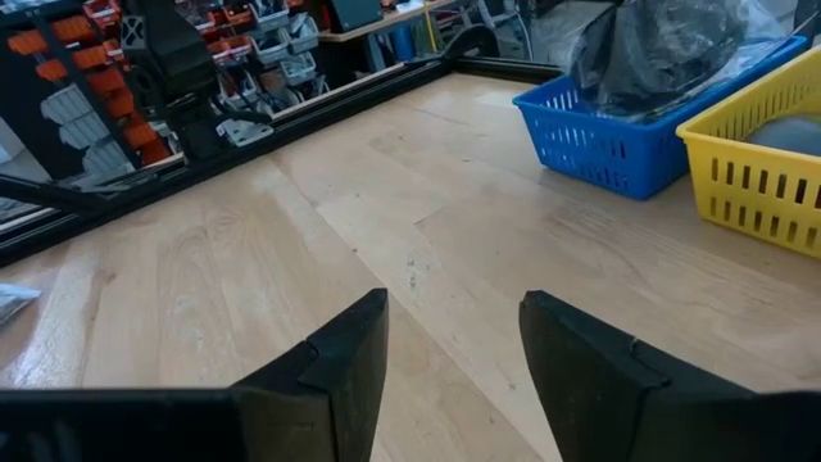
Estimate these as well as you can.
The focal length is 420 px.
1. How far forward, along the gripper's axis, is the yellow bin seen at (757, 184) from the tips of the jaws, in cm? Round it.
roughly 9 centimetres
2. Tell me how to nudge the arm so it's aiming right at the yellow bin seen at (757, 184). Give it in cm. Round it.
15 centimetres to the right, then 1 centimetre up
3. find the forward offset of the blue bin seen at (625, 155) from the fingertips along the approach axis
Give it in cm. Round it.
roughly 15 centimetres
